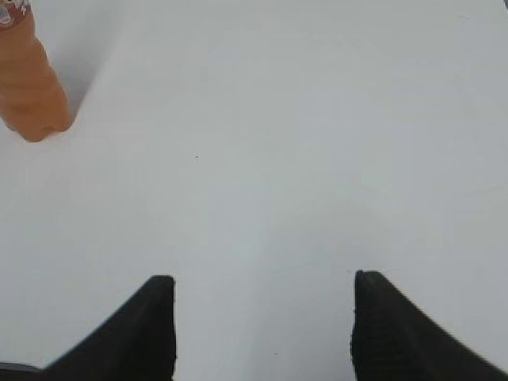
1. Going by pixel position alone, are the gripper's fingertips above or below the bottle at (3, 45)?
In the image, the gripper's fingertips are below the bottle at (3, 45).
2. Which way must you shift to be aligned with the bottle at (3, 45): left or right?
My answer: left.
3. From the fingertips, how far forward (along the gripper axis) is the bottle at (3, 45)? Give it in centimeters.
About 30.2cm, forward only.
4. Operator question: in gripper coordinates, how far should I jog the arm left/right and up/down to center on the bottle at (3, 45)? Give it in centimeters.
Shift 20.3cm to the left and 3.8cm up.
